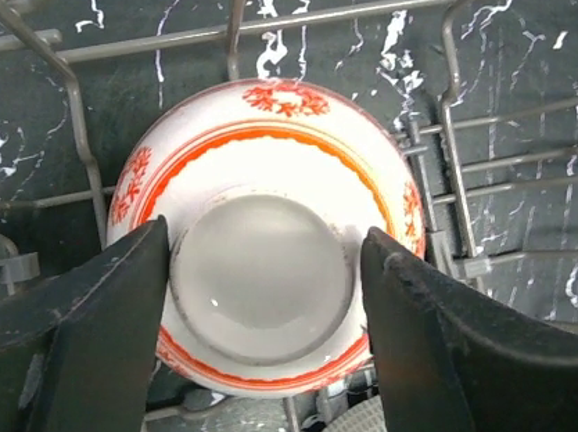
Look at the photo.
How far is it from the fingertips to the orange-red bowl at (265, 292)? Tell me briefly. 2.0 centimetres, roughly.
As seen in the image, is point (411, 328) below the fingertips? Yes.
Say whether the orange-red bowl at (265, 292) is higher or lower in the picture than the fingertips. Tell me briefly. In the picture, the orange-red bowl at (265, 292) appears lower than the fingertips.
